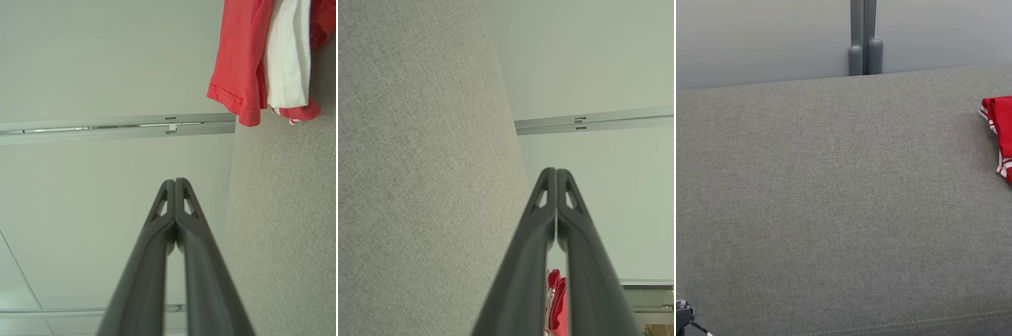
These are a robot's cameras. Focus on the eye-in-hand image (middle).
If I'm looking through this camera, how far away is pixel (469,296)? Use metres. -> Estimated at 0.269 m.
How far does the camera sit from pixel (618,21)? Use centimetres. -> It's about 57.4 cm away.
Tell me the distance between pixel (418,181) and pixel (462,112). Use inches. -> About 3.7 in apart.
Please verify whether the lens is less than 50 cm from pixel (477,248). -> yes
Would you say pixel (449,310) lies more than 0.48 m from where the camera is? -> no
